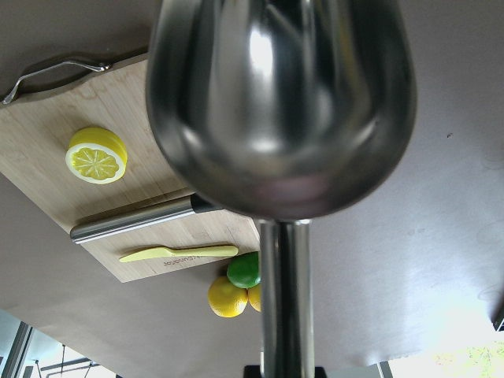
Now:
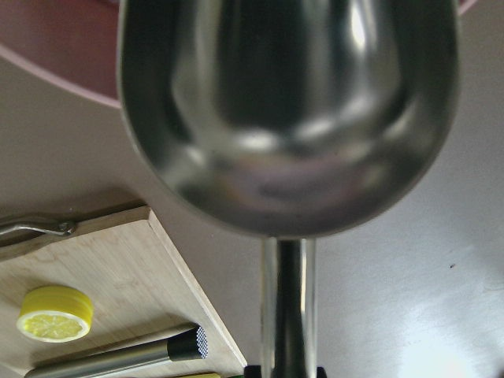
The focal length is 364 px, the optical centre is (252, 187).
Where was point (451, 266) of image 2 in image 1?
[449, 135]
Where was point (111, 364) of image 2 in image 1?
[143, 215]
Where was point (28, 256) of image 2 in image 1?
[74, 91]
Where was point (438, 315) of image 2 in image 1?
[439, 198]
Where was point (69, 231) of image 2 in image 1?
[107, 68]
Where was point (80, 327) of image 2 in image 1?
[117, 167]
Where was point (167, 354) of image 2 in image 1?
[191, 206]
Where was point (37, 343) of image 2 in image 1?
[80, 193]
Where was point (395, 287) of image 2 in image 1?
hidden
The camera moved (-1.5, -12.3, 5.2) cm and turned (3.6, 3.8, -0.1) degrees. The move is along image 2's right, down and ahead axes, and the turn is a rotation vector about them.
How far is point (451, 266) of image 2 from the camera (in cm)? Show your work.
In image 1: (449, 135)
Lens distortion: small
Corrected for the turn = (449, 135) rotated by (-3.6, -3.8, 0.1) degrees = (418, 160)
Parallax in y = 160 - 266 = -106 px
Pixels from centre = 160 - 187 = -27 px
Depth = (focal length × move down - pixels from centre × move ahead) / parallax = (364 × (-12.3) - (-27) × 5.2) / (-106) = (-4477.2 - (-140.4)) / (-106) = -4336.8 / (-106) = 40.9 cm
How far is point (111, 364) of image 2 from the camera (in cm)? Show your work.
In image 1: (143, 215)
Lens distortion: small
Corrected for the turn = (143, 215) rotated by (-3.6, -3.8, 0.1) degrees = (115, 239)
Parallax in y = 239 - 364 = -125 px
Pixels from centre = 239 - 187 = 52 px
Depth = (focal length × move down - pixels from centre × move ahead) / parallax = (364 × (-12.3) - 52 × 5.2) / (-125) = (-4477.2 - 270.4) / (-125) = -4747.6 / (-125) = 38.0 cm
